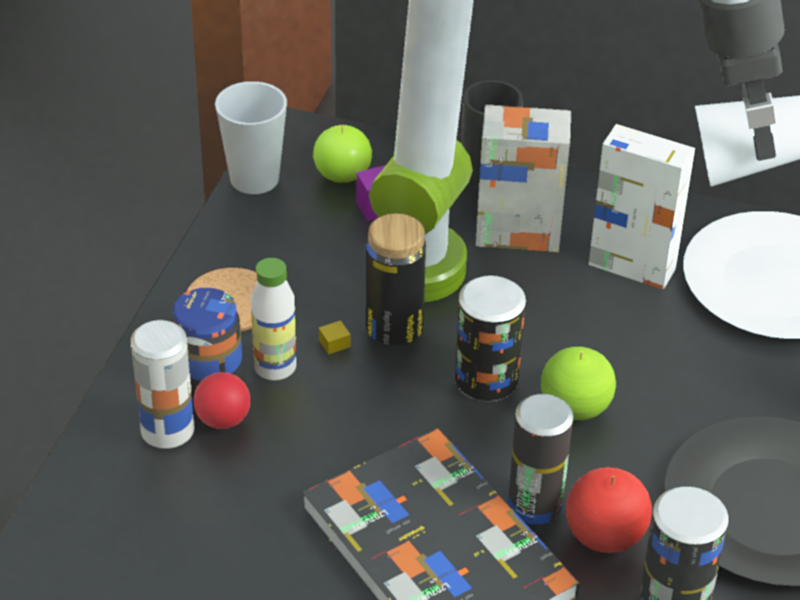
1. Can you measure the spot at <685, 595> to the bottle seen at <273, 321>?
~0.50m
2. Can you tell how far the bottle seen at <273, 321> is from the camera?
1.86m from the camera.
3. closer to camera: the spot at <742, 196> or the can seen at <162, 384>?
The can seen at <162, 384> sits closer.
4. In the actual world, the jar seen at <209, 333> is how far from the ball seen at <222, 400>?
That's roughly 0.07m.
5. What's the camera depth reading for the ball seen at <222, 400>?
It's about 1.82m away.
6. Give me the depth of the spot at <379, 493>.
I'd say 1.77m.
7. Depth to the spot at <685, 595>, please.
1.66m, roughly.
